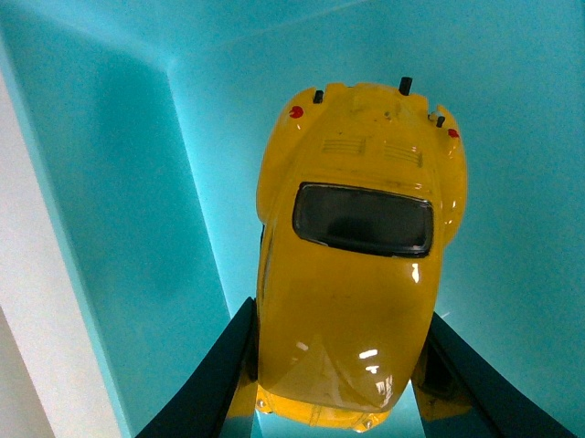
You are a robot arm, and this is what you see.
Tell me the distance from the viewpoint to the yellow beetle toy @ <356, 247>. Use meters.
0.068
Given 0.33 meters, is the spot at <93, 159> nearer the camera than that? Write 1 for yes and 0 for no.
1
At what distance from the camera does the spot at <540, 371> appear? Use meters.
0.212
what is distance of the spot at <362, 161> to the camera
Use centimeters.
7.0
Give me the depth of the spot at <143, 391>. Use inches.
6.1
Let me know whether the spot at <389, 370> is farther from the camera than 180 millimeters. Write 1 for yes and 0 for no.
0
